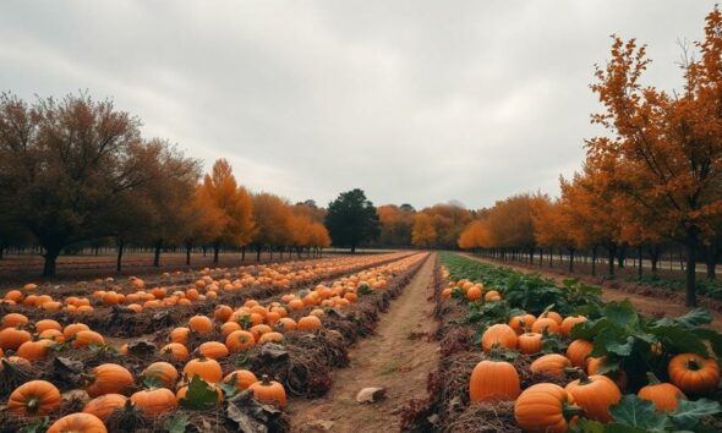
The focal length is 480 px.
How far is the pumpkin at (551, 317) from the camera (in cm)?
697.7
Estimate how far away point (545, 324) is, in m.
6.504
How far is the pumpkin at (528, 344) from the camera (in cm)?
585.5
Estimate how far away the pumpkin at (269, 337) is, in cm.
759.2
